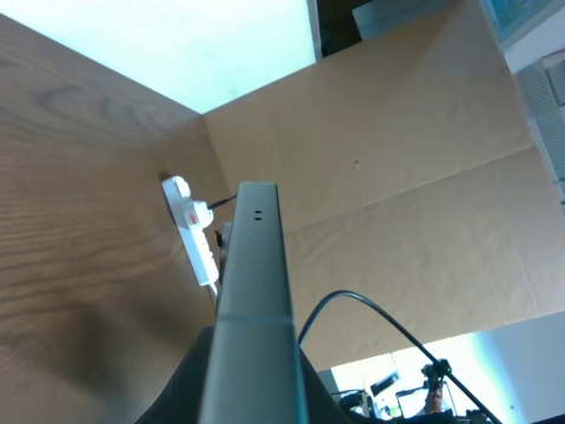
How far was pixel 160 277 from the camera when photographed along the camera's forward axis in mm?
567

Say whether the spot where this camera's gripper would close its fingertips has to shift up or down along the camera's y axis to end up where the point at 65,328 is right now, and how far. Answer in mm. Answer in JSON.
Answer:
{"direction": "down", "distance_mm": 80}

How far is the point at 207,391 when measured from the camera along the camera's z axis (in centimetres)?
6.4

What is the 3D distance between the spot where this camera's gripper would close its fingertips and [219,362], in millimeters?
25

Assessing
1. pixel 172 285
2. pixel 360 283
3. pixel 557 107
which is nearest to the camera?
pixel 172 285

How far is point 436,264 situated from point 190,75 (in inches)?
30.28

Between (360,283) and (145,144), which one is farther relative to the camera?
(360,283)

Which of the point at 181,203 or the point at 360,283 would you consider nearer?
the point at 181,203

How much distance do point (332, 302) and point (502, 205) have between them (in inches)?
19.43

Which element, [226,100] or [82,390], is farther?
[226,100]

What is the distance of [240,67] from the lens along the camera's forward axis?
890mm

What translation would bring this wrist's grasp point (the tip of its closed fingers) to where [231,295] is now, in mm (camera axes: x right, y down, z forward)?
(-3, -14, -6)

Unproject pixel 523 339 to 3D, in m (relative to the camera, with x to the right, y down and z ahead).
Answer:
(1.714, 0.916, 2.874)

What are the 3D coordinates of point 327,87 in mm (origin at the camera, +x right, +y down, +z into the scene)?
(119, -333, 1040)

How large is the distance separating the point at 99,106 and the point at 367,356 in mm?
915

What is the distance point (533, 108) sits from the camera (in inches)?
115.33

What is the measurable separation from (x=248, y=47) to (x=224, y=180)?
1.363 ft

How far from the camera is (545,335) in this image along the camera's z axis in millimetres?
2844

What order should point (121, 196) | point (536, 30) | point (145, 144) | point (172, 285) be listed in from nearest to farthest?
point (121, 196), point (172, 285), point (145, 144), point (536, 30)

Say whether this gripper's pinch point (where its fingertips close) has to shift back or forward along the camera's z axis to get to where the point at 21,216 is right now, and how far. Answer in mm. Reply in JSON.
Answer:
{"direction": "forward", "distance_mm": 255}

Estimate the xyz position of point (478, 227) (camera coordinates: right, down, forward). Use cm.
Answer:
(49.0, 4.0, 100.4)

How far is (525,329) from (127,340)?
3.157 m

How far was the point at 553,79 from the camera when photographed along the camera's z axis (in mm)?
2776

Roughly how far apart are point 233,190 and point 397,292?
533 mm

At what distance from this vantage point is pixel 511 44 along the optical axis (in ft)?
8.096

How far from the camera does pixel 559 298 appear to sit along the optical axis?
98.0 centimetres

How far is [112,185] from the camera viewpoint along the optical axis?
52.5 centimetres
